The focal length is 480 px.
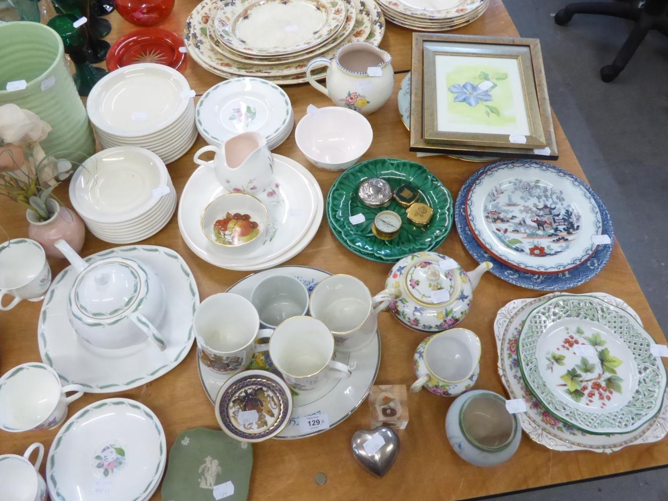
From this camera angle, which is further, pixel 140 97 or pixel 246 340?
pixel 140 97

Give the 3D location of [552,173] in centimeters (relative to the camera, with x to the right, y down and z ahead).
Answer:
(51, -18, 113)

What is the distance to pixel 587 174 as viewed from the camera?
6.96 ft

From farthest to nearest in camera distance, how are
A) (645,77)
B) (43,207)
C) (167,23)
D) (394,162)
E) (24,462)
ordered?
(645,77)
(167,23)
(394,162)
(43,207)
(24,462)

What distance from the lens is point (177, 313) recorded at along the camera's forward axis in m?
0.95

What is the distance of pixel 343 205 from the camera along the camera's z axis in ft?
3.59

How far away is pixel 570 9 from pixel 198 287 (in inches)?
95.9

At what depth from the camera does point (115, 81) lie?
46.3 inches

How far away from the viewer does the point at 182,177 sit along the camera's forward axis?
1145mm

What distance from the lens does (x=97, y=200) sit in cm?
105

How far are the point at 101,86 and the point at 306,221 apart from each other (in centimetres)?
62

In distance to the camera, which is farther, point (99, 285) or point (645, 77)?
point (645, 77)

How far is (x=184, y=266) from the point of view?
100 centimetres

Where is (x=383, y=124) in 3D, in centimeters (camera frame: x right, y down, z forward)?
(13, -32, 124)

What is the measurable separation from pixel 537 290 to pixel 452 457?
1.25 feet

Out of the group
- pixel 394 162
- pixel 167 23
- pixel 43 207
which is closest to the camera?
pixel 43 207

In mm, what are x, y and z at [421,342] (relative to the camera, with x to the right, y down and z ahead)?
(166, 173, 924)

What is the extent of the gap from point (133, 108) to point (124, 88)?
66 millimetres

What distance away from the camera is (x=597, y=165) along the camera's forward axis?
6.98ft

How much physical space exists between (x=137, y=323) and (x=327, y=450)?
0.40 m

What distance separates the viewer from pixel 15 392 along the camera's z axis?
85 centimetres

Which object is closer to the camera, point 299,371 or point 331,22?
point 299,371

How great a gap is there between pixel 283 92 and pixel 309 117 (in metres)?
0.10
